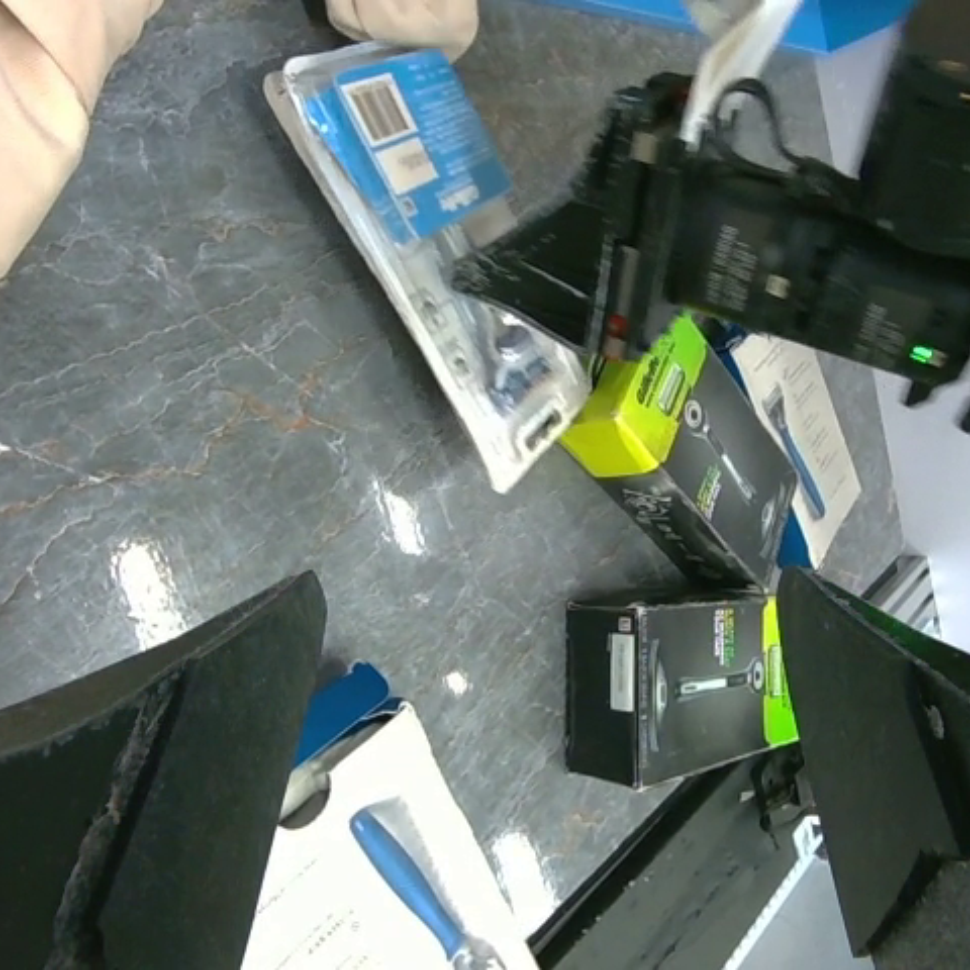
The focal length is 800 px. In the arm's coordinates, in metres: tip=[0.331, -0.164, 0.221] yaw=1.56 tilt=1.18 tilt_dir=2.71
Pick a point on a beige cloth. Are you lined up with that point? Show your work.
Beige cloth: pixel (1, 75)
Spot straight below the gripper: (163, 590)
Error right in the image: about -0.071 m
Error up in the image: about 0.154 m
Image right, in the arm's axes = (cos(yaw), sin(yaw)) = (cos(1.56), sin(1.56)) = (0.011, 1.000)
Image up, in the arm's axes = (-sin(yaw), cos(yaw)) = (-1.000, 0.011)
Move = error right * image right + error up * image up = -0.071 * (0.011, 1.000) + 0.154 * (-1.000, 0.011) = (-0.155, -0.069) m
New position = tip + move = (0.331, -0.164) + (-0.155, -0.069) = (0.176, -0.233) m
Length of the move = sqrt((-0.155)^2 + (-0.069)^2) = 0.170 m
Lined up (within 0.02 m)? 0.170 >= 0.02, so no
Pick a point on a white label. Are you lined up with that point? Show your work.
White label: pixel (619, 641)
Spot straight below the gripper: (163, 590)
Error right in the image: about 0.223 m
Error up in the image: about -0.029 m
Image right, in the arm's axes = (cos(yaw), sin(yaw)) = (cos(1.56), sin(1.56)) = (0.011, 1.000)
Image up, in the arm's axes = (-sin(yaw), cos(yaw)) = (-1.000, 0.011)
Move = error right * image right + error up * image up = 0.223 * (0.011, 1.000) + (-0.029) * (-1.000, 0.011) = (0.031, 0.223) m
New position = tip + move = (0.331, -0.164) + (0.031, 0.223) = (0.362, 0.059) m
Length of the move = sqrt(0.031^2 + 0.223^2) = 0.225 m
Lined up (within 0.02 m)? 0.225 >= 0.02, so no
